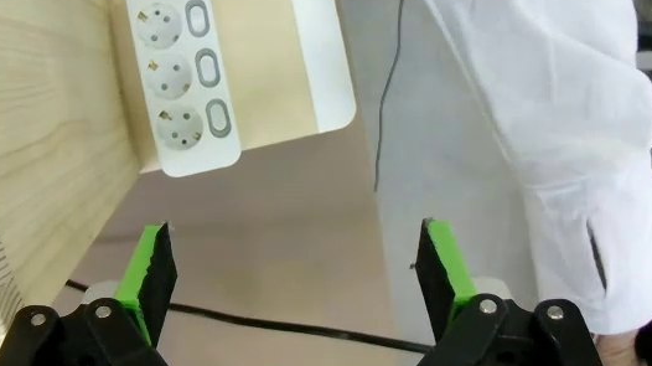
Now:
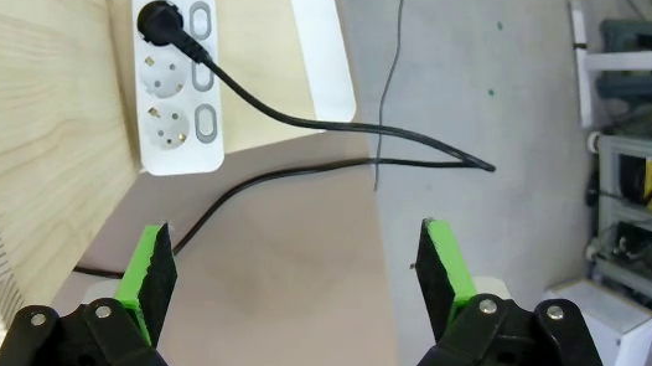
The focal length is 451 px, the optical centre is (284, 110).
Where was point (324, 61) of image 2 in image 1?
[324, 62]
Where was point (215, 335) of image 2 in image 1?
[215, 335]
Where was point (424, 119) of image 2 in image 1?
[424, 119]
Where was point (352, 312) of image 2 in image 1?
[352, 312]
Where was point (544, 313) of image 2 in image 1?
on the gripper
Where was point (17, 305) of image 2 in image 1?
[18, 307]
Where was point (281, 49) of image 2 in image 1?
[282, 49]
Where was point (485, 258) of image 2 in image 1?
[485, 258]
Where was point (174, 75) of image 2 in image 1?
[179, 75]
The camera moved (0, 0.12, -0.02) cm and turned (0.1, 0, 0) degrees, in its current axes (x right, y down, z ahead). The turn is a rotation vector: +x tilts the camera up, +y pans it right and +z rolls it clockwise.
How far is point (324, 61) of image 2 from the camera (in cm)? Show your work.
Match in image 1: (324, 62)
Lens distortion: small
Without the rotation = (324, 62) rotated by (-0.1, 0, 0) degrees = (324, 63)
Parallax in y = 63 − 61 = 2 px, too small to triangulate
Depth ≈ 41.4 cm
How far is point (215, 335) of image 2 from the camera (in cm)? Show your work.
Match in image 1: (215, 335)
Lens distortion: too large to triangulate
Depth ≈ 46.8 cm
